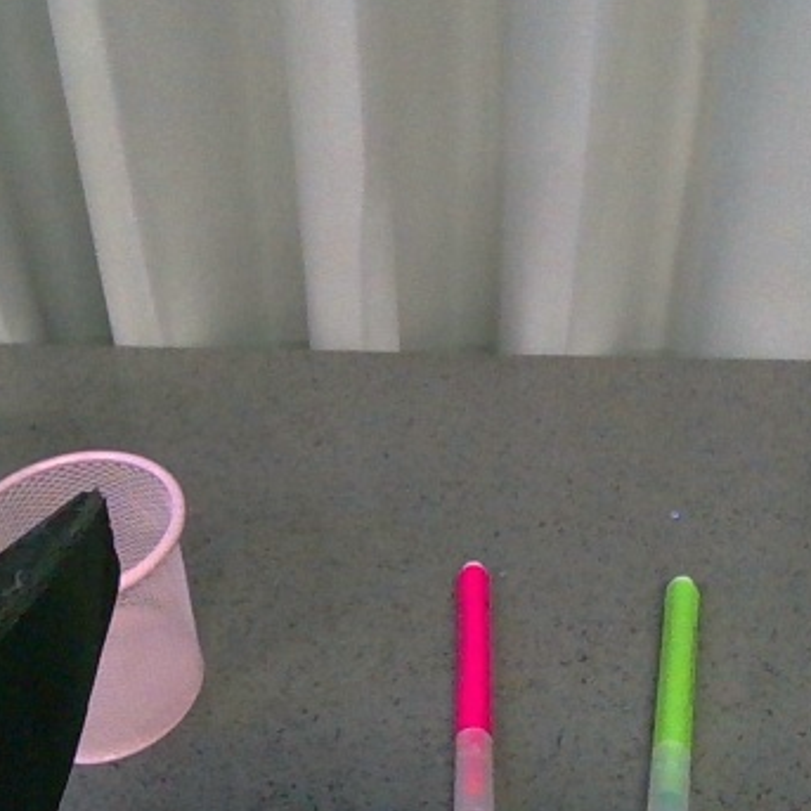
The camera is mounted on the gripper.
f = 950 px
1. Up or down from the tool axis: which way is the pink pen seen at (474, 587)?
down
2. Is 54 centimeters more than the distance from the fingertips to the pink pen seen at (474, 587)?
yes
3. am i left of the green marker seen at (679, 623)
yes
